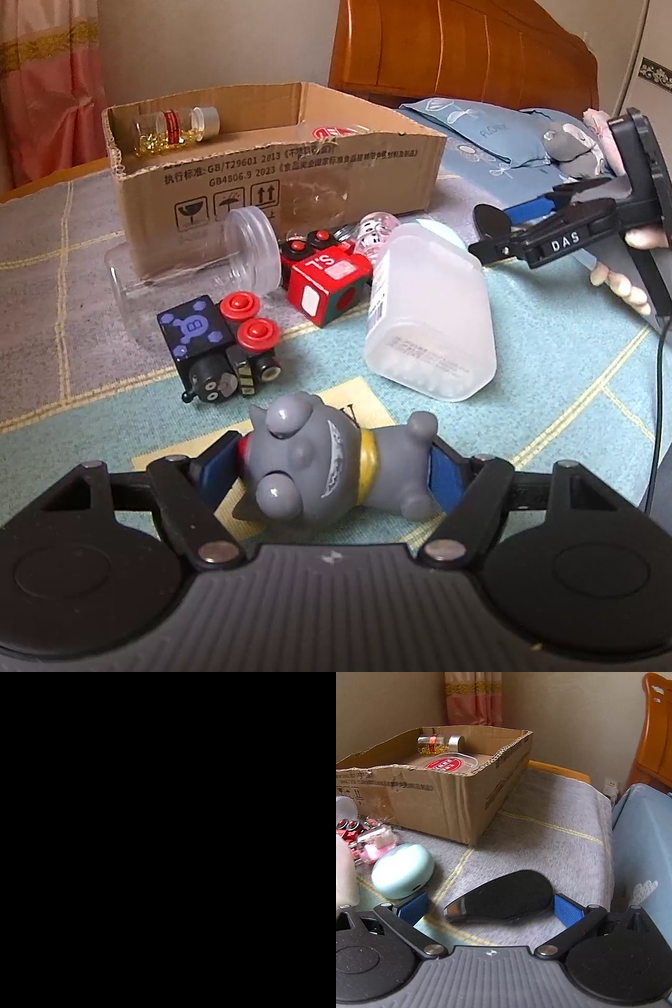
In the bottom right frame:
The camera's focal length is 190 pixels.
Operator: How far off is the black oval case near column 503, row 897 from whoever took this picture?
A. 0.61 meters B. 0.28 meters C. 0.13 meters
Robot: C. 0.13 meters
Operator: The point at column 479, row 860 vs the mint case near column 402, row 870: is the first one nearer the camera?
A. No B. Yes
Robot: A. No
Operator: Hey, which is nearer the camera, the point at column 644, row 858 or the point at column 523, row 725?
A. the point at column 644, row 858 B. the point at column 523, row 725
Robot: A. the point at column 644, row 858
